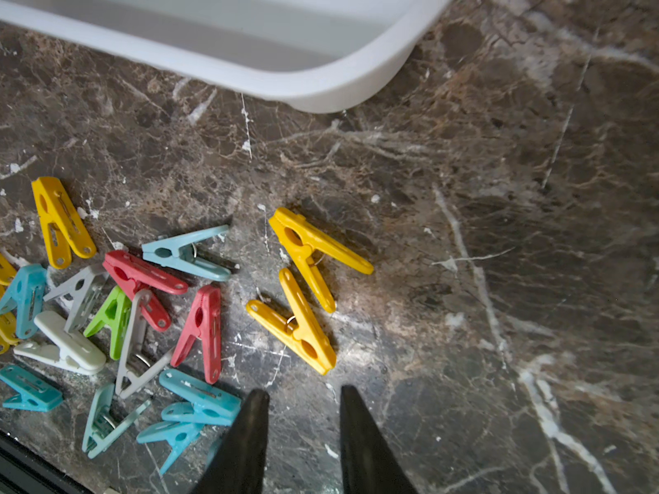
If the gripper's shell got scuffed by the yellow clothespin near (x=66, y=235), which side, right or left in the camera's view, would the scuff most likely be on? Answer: Left.
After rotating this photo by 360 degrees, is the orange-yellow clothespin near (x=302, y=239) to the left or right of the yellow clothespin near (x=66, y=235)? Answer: Right.
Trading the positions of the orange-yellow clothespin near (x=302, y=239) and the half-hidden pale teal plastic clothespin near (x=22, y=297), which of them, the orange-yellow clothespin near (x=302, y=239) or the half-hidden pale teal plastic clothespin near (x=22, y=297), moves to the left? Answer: The orange-yellow clothespin.
